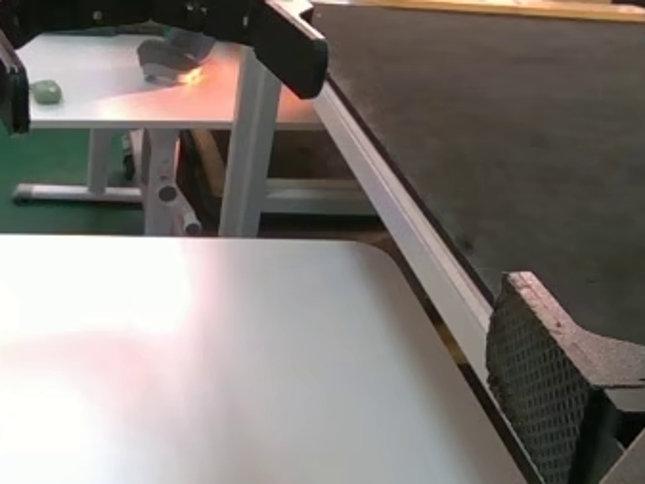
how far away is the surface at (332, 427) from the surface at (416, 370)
127 millimeters.

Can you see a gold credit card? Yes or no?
No.

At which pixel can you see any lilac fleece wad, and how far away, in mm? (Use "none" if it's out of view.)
none

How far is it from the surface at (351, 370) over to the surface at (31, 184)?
1936 millimeters.

